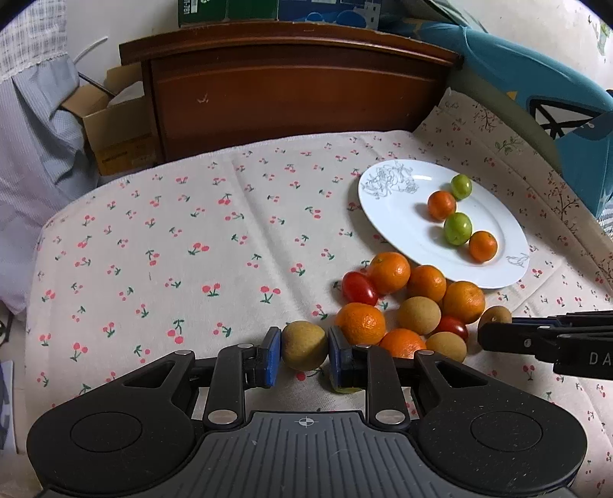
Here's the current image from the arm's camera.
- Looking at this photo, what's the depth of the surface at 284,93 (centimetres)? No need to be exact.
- 33 centimetres
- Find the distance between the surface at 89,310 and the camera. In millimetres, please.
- 176 millimetres
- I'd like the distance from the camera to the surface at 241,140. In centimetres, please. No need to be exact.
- 36 centimetres
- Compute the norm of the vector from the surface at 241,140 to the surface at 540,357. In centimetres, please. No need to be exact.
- 40 centimetres
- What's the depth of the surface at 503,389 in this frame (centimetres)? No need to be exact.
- 6 centimetres
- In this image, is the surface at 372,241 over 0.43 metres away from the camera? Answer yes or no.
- No
